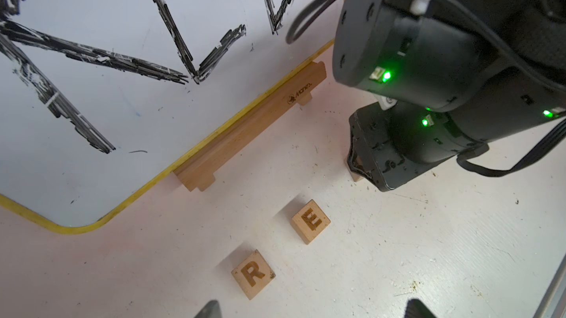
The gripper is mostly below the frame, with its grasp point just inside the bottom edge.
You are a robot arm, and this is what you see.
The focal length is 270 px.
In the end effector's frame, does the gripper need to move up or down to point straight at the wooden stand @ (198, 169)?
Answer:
Down.
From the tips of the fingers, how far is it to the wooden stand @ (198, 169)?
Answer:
7.7 inches.
